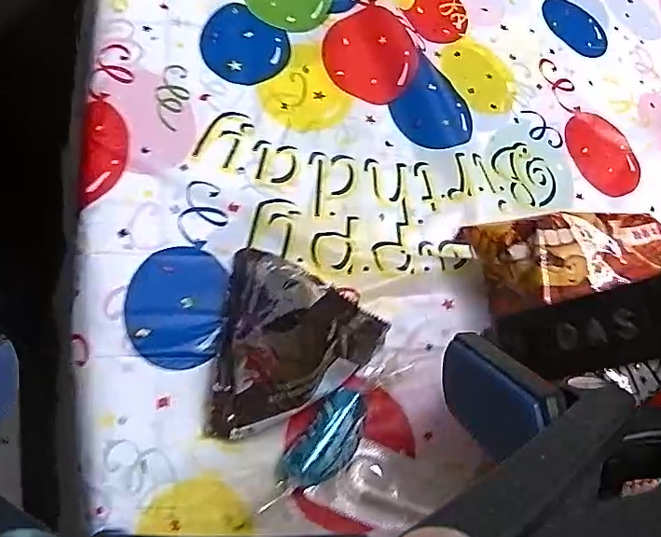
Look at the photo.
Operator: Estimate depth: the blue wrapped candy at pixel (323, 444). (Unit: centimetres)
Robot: approx. 21.1 centimeters
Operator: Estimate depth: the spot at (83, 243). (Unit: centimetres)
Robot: approx. 23.5 centimeters
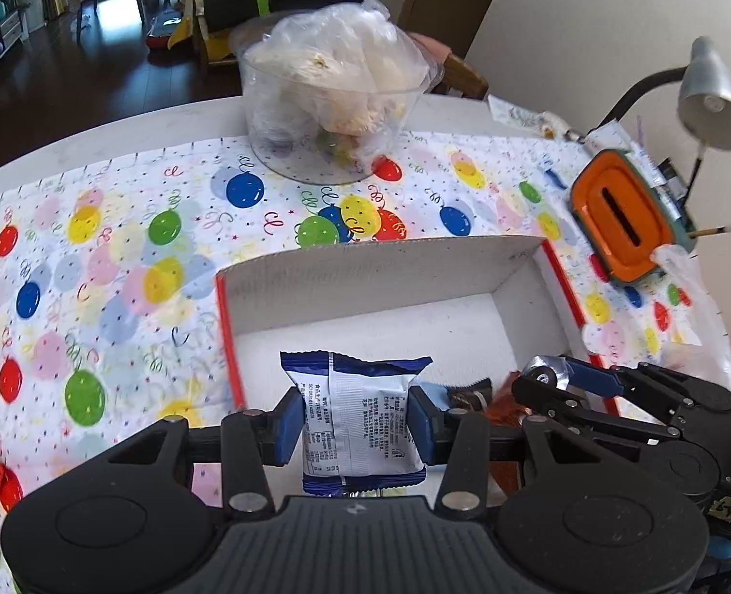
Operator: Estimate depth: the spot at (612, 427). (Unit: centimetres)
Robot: approx. 13.9 centimeters
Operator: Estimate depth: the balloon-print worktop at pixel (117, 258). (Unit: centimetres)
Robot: approx. 30.8 centimeters
